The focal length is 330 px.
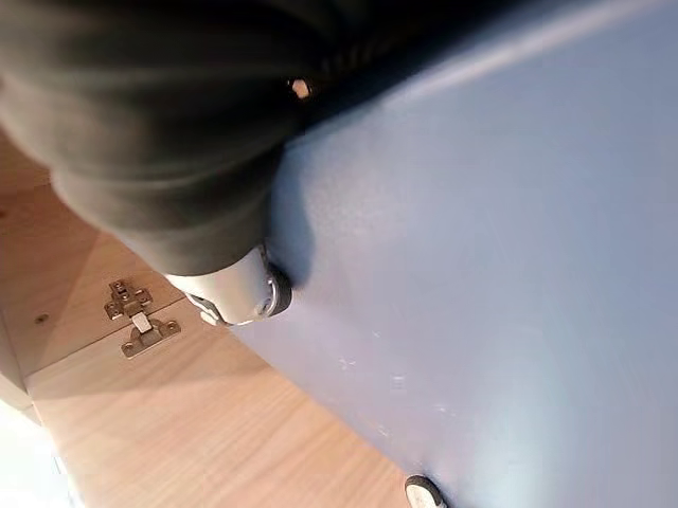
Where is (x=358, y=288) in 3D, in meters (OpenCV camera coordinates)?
(0.009, 0.004, 0.081)

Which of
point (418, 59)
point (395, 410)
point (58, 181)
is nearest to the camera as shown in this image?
point (418, 59)

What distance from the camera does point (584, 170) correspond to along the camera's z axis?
3.9 centimetres

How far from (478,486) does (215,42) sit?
140mm

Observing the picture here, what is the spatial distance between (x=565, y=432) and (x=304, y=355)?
0.284ft

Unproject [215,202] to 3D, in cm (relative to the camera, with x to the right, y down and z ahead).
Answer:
(-2.3, -1.5, 7.2)

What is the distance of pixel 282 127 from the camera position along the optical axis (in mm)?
65

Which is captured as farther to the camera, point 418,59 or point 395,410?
point 395,410

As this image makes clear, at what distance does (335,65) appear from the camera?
61 mm

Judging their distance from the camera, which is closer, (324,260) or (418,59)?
(418,59)

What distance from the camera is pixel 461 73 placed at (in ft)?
0.135

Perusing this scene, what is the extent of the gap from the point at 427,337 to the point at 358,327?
0.072ft

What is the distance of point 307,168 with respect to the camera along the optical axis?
6.9 centimetres

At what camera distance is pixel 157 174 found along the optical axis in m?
0.062

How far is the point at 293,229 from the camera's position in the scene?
0.278 feet

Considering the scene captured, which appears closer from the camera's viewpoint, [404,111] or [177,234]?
[404,111]

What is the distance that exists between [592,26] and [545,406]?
6.1cm

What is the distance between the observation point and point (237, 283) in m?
0.094

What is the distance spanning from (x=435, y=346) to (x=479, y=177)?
0.133 feet

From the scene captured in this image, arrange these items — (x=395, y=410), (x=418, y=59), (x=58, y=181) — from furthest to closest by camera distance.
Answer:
(x=395, y=410) → (x=58, y=181) → (x=418, y=59)

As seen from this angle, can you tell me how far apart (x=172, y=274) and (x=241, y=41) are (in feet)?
0.191

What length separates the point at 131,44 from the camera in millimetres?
47

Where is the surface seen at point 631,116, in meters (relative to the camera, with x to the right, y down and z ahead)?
(0.031, -0.015, 0.033)
